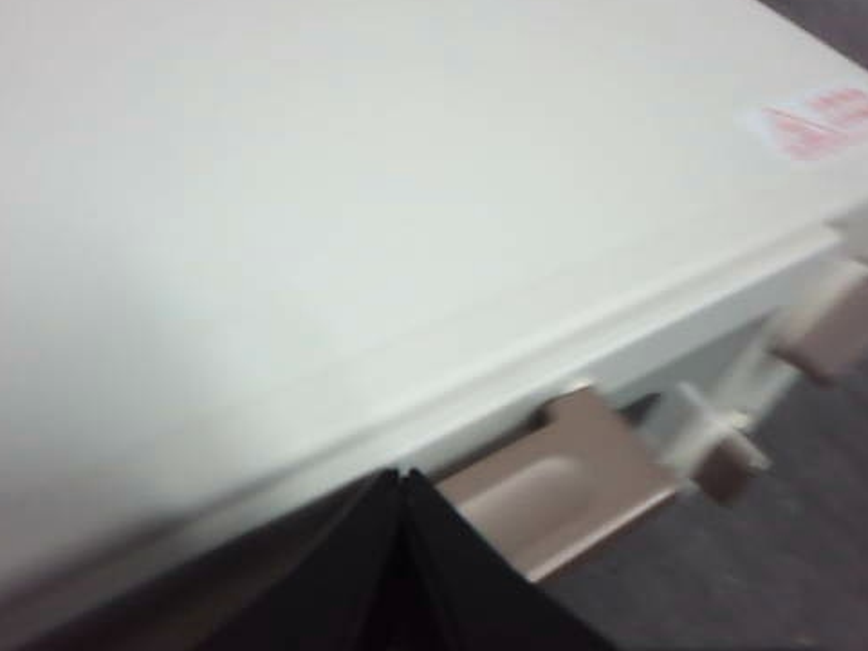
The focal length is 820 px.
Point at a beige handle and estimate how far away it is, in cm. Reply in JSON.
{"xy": [576, 478], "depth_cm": 14.0}
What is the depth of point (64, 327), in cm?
14.7
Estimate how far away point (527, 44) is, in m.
0.223
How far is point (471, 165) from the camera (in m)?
0.187
